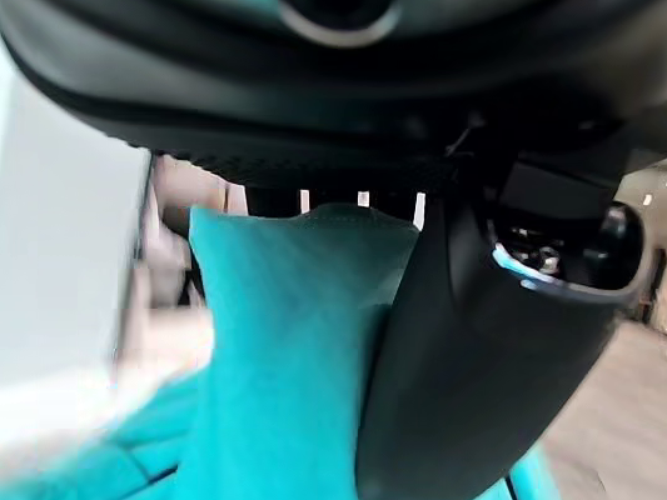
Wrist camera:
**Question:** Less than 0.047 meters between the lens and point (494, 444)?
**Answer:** nope

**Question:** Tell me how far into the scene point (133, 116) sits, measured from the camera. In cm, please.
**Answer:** approx. 5.3 centimeters

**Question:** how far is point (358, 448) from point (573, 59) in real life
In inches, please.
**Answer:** approx. 3.1 inches

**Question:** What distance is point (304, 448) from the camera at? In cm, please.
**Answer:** approx. 7.9 centimeters

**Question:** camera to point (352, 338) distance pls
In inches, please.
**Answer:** approx. 3.1 inches

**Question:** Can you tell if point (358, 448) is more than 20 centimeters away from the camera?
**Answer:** nope

